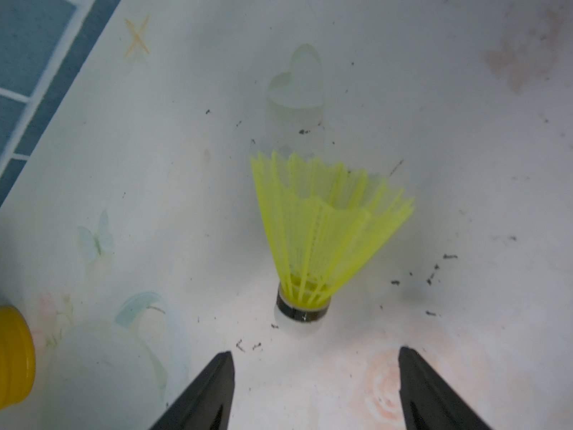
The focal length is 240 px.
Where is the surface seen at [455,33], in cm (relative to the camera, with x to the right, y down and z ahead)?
(7.7, -7.7, 10.5)

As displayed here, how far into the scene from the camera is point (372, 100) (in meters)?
0.120

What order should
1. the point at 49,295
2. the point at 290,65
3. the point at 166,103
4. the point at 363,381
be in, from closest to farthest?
the point at 363,381 < the point at 290,65 < the point at 166,103 < the point at 49,295

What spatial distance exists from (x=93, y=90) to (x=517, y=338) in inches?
12.88

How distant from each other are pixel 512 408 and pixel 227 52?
0.756 ft

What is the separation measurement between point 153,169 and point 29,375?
23.8cm

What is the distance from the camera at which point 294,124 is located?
0.457 ft

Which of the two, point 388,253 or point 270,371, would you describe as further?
point 270,371

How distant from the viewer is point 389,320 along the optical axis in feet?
0.379

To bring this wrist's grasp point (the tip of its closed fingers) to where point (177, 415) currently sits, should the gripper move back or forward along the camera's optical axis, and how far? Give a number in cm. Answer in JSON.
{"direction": "back", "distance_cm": 2.8}

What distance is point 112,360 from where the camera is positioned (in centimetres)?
20.8

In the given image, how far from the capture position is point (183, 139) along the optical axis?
0.177 m

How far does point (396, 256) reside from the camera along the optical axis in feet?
0.375

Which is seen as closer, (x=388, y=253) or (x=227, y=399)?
(x=227, y=399)

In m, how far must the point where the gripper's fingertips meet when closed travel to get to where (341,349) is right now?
0.041

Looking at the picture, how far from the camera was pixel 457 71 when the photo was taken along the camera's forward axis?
0.342 feet

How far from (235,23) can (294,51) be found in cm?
4.9

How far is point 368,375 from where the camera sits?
0.120m

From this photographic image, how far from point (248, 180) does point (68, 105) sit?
0.205 metres

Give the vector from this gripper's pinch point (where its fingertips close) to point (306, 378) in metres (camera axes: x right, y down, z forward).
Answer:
(0.003, 0.034, 0.041)

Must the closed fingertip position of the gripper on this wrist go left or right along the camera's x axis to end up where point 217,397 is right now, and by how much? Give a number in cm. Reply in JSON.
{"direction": "left", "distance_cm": 3.2}

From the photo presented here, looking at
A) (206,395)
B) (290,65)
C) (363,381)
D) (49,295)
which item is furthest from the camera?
(49,295)

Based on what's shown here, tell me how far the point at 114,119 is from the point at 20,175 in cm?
14.5

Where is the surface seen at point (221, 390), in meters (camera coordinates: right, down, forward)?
(-0.022, 0.055, 0.083)

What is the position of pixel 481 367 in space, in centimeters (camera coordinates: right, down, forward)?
(8.7, 6.3, 9.8)

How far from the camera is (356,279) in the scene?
0.123 metres

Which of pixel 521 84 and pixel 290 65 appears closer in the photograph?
pixel 521 84
